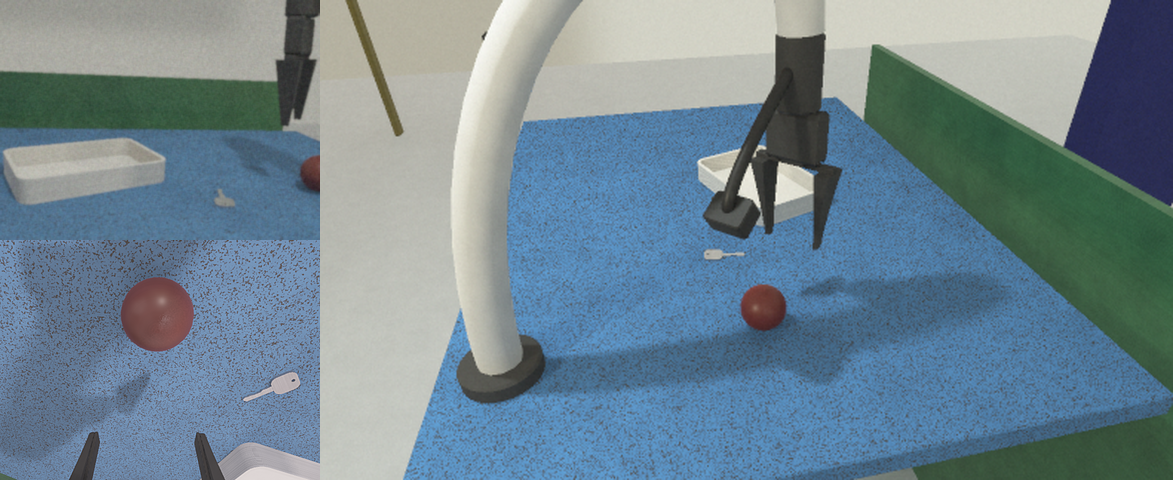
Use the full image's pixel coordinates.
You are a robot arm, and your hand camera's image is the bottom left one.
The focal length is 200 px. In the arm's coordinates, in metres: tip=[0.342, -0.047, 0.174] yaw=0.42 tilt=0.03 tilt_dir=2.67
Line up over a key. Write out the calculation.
Key: at (278, 385)
Going straight down, the gripper lands at: (148, 354)
Offset right in the image ~ 0.145 m
Offset up in the image ~ -0.036 m
Image right, in the arm's axes = (cos(yaw), sin(yaw)) = (cos(0.42), sin(0.42)) = (0.913, 0.408)
Image up, in the arm's axes = (-sin(yaw), cos(yaw)) = (-0.408, 0.913)
Move = offset right * image right + offset up * image up = 0.145 * (0.913, 0.408) + (-0.036) * (-0.408, 0.913) = (0.147, 0.026) m
Goal = tip + move = (0.342, -0.047) + (0.147, 0.026) = (0.489, -0.021) m
Length of the move = sqrt(0.147**2 + 0.026**2) = 0.149 m
Already lined up (within 0.02 m)? 0.149 >= 0.02, so no
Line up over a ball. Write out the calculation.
Ball: at (157, 314)
Going straight down, the gripper lands at: (148, 354)
Offset right in the image ~ 0.005 m
Offset up in the image ~ 0.066 m
Image right, in the arm's axes = (cos(yaw), sin(yaw)) = (cos(0.42), sin(0.42)) = (0.913, 0.408)
Image up, in the arm's axes = (-sin(yaw), cos(yaw)) = (-0.408, 0.913)
Move = offset right * image right + offset up * image up = 0.005 * (0.913, 0.408) + 0.066 * (-0.408, 0.913) = (-0.022, 0.062) m
Goal = tip + move = (0.342, -0.047) + (-0.022, 0.062) = (0.320, 0.015) m
Length of the move = sqrt((-0.022)**2 + 0.062**2) = 0.066 m
Already lined up (within 0.02 m)? 0.066 >= 0.02, so no
